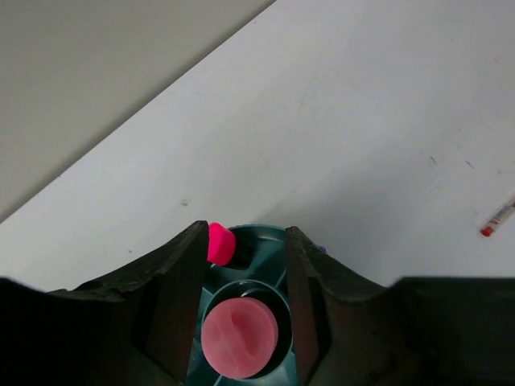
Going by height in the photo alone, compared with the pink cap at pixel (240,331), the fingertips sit higher.
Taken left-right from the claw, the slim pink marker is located 9.8in right.
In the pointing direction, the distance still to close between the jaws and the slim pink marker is 4.0in.
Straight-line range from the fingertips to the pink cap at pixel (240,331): 2.4in.
